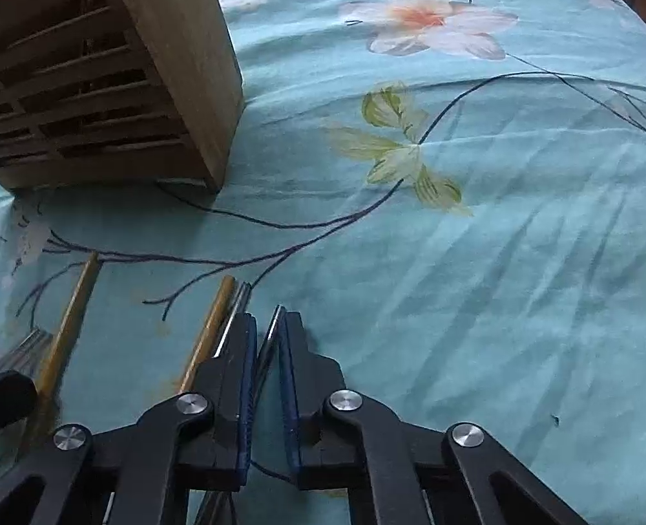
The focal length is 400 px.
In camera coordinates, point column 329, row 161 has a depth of 0.144 m.
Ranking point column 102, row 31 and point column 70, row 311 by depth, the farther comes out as point column 70, row 311.
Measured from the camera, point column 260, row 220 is 0.136 m away.
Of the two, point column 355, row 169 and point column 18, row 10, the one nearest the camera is point column 18, row 10.
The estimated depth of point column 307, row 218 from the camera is 0.134 m.
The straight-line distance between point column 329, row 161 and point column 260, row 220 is 0.034 m.
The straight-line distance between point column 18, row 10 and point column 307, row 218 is 0.116 m.
